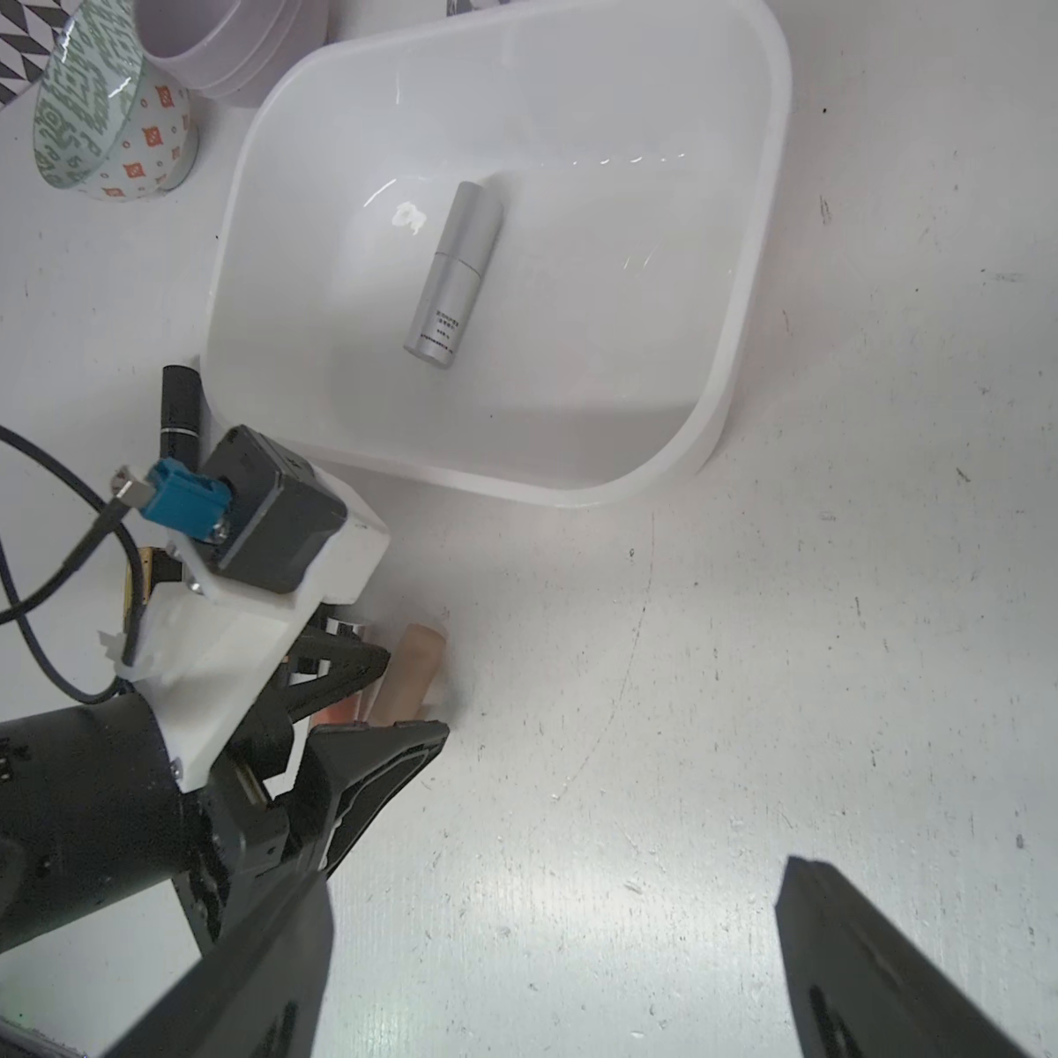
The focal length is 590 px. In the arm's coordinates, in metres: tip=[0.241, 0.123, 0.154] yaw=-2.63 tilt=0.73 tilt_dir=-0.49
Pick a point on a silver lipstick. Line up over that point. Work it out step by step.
Silver lipstick: at (456, 271)
Where the gripper would land: (696, 747)
Error right in the image: about -0.099 m
Error up in the image: about 0.194 m
Image right, in the arm's axes = (cos(yaw), sin(yaw)) = (cos(-2.63), sin(-2.63)) = (-0.872, -0.490)
Image up, in the arm's axes = (-sin(yaw), cos(yaw)) = (0.490, -0.872)
Move = error right * image right + error up * image up = -0.099 * (-0.872, -0.490) + 0.194 * (0.490, -0.872) = (0.181, -0.121) m
Target = tip + move = (0.241, 0.123) + (0.181, -0.121) = (0.422, 0.002) m
Length of the move = sqrt(0.181^2 + (-0.121)^2) = 0.218 m
Lined up to begin with (within 0.02 m)? 0.218 >= 0.02, so no
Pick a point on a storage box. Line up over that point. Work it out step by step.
Storage box: at (543, 495)
Where the gripper would land: (696, 747)
Error right in the image: about -0.035 m
Error up in the image: about 0.080 m
Image right, in the arm's axes = (cos(yaw), sin(yaw)) = (cos(-2.63), sin(-2.63)) = (-0.872, -0.490)
Image up, in the arm's axes = (-sin(yaw), cos(yaw)) = (0.490, -0.872)
Move = error right * image right + error up * image up = -0.035 * (-0.872, -0.490) + 0.080 * (0.490, -0.872) = (0.070, -0.053) m
Target = tip + move = (0.241, 0.123) + (0.070, -0.053) = (0.311, 0.070) m
Length of the move = sqrt(0.070^2 + (-0.053)^2) = 0.088 m
Lined up to begin with (within 0.02 m)? 0.088 >= 0.02, so no
